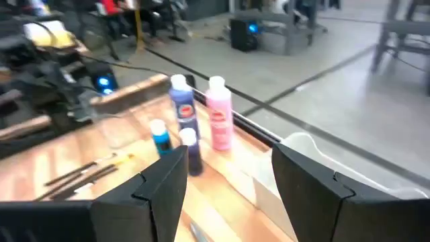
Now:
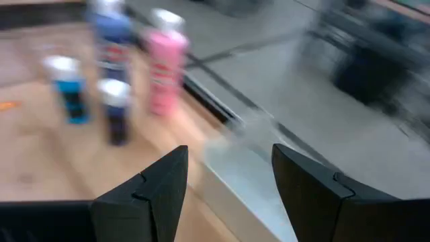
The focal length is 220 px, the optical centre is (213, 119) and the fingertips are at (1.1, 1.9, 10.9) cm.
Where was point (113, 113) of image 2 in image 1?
[189, 152]
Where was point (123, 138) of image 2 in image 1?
[199, 170]
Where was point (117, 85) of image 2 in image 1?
[187, 130]
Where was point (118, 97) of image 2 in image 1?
[190, 139]
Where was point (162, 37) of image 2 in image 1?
[214, 94]
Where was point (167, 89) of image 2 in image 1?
[225, 130]
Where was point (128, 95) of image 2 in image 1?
[197, 138]
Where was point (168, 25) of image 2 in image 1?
[216, 86]
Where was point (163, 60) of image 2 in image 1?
[217, 109]
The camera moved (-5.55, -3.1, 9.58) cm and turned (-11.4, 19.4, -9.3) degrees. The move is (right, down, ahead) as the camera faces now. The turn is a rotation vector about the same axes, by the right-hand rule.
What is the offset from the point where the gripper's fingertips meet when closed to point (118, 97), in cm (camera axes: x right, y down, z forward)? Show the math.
In image 1: (190, 139)
Lens distortion: small
Corrected for the turn = (190, 139) rotated by (11.4, -19.4, 9.3) degrees = (109, 84)
Disparity in y = 84 - 97 = -13 px
Pixels from centre = 84 - 119 = -35 px
Depth = (focal length * move down - pixels from centre * move ahead) / disparity = (220 * (-3.1) - (-35) * 9.58) / (-13) = (-682 - (-335.3)) / (-13) = -346.7 / (-13) = 26.7 cm
Right of the camera: about -11.7 cm
Down from the camera: about -2.6 cm
Offset = (right, down, depth) - fingertips = (-11.7, -2.6, 26.7) - (1.1, 1.9, 10.9) = (-12.8, -4.5, 15.8) cm
Is that point where the fingertips would close? no
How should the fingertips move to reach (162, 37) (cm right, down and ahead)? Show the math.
In image 1: (214, 94)
Lens distortion: small
Corrected for the turn = (214, 94) rotated by (11.4, -19.4, 9.3) degrees = (143, 39)
Disparity in x = 143 - 162 = -19 px
Pixels from centre = 143 - 213 = -70 px
Depth = (focal length * move right - pixels from centre * move ahead) / disparity = (220 * (-5.55) - (-70) * 9.58) / (-19) = (-1221 - (-670.6)) / (-19) = -550.4 / (-19) = 29.0 cm
Right of the camera = (x - centre x) * depth / focal length = (162 - 213) * 29.0 / 220 = -6.7 cm
Down from the camera = (y - centre y) * depth / focal length = (37 - 119) * 29.0 / 220 = -10.8 cm
Offset = (right, down, depth) - fingertips = (-6.7, -10.8, 29.0) - (1.1, 1.9, 10.9) = (-7.8, -12.7, 18.1) cm
Is that point where the fingertips would close? no
